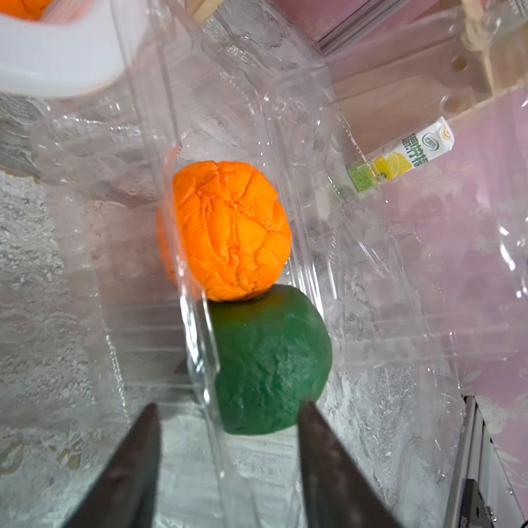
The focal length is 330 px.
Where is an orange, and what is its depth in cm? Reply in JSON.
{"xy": [235, 231], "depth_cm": 14.3}
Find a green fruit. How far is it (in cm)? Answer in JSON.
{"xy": [270, 332], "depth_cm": 14.0}
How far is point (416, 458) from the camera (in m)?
0.35
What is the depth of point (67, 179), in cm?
17.3
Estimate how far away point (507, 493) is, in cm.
55.9
